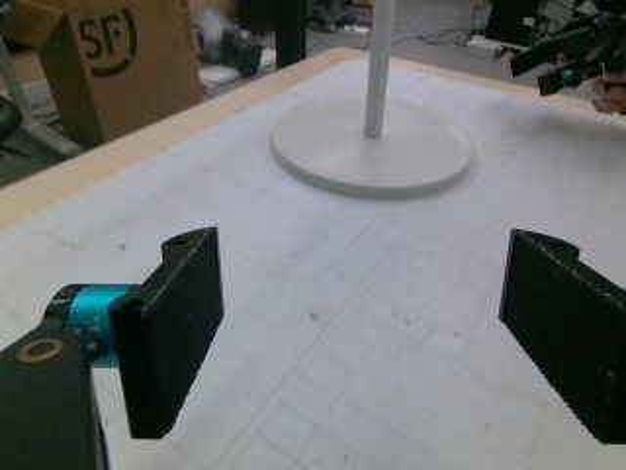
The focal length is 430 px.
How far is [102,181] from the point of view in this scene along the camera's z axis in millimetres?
382

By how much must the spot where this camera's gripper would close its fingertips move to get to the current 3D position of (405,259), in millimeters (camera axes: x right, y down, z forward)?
(57, 11, 200)

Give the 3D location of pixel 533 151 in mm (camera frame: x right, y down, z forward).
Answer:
(240, -91, 455)

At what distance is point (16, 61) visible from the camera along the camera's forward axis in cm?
213.8

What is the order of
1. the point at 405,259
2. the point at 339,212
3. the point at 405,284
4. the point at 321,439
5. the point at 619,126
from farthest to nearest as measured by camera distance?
the point at 619,126 → the point at 339,212 → the point at 405,259 → the point at 405,284 → the point at 321,439

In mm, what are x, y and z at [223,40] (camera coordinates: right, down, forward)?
(-505, -1111, 2424)

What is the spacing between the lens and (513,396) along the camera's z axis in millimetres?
230

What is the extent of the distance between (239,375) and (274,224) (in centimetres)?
13.7

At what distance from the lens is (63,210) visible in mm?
345

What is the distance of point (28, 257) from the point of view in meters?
0.301

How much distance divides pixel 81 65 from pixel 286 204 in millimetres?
1443

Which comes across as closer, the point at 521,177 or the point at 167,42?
the point at 521,177

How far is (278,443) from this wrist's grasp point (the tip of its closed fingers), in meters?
0.136

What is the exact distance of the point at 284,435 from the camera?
21.0cm

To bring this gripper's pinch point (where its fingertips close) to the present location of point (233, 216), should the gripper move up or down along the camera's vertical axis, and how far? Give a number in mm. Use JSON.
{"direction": "up", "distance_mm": 23}

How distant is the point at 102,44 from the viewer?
1.475 metres

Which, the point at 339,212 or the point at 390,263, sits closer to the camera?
the point at 390,263

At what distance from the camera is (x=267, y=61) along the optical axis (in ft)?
8.290

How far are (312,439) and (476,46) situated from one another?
327.5 centimetres

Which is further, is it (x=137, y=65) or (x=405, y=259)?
(x=137, y=65)

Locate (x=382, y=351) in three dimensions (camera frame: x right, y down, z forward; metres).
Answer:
(0.041, 0.069, 0.250)

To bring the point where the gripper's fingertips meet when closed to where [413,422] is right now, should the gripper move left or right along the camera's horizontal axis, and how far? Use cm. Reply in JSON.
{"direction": "right", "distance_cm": 4.0}

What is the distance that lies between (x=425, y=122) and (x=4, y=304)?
418mm

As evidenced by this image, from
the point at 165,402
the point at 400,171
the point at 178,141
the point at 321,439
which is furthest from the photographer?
the point at 178,141

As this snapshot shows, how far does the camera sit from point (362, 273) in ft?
0.987

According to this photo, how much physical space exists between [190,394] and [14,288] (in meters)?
0.149
